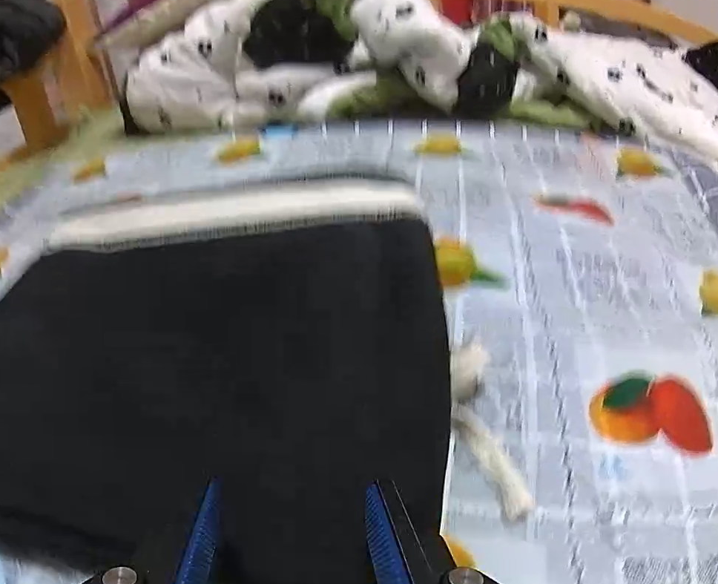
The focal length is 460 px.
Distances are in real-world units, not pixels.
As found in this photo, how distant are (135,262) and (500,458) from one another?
244mm

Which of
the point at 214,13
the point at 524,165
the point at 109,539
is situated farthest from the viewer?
the point at 214,13

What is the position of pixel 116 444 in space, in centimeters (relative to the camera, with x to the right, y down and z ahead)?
(-10.2, 6.2, 16.5)

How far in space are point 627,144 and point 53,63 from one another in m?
1.26

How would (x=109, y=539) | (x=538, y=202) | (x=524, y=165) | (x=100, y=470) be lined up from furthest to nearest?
(x=524, y=165), (x=538, y=202), (x=100, y=470), (x=109, y=539)

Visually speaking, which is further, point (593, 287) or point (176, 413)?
point (593, 287)

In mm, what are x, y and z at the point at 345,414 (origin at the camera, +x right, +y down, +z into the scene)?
(-5, 47, 171)

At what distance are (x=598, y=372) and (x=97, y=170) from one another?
0.66 m

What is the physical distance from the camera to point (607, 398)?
0.22 metres

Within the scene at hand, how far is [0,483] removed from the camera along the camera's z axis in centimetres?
14.6

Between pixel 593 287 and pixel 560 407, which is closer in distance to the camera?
pixel 560 407

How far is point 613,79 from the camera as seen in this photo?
22.54 inches

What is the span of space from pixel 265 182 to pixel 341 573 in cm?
24.6

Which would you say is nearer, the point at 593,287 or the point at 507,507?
the point at 507,507

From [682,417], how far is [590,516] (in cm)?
9.5

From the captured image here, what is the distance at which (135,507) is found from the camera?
14.3 centimetres

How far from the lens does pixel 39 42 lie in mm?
656

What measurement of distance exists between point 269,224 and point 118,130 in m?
0.79

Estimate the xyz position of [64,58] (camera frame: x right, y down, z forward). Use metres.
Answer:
(-0.720, -0.658, 0.905)

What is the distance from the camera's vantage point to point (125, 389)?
0.19 meters

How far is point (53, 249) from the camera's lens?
1.035 feet

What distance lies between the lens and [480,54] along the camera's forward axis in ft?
1.87

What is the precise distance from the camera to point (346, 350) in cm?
19.2
